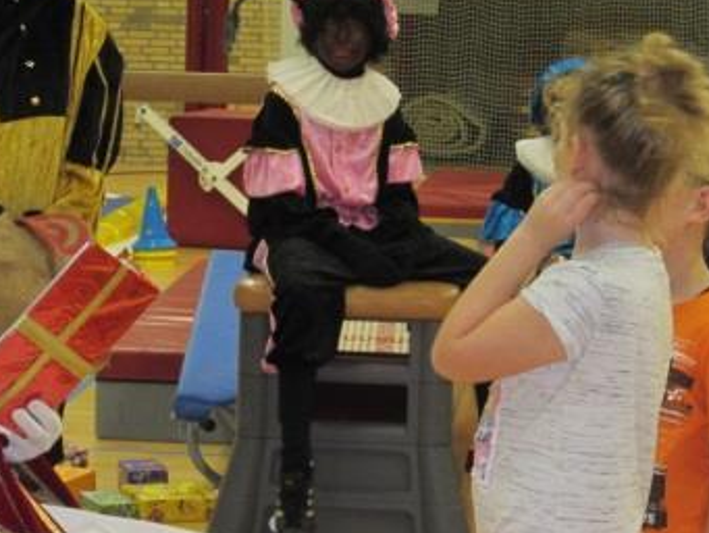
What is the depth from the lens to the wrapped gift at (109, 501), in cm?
623.4
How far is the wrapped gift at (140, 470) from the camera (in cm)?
665.2
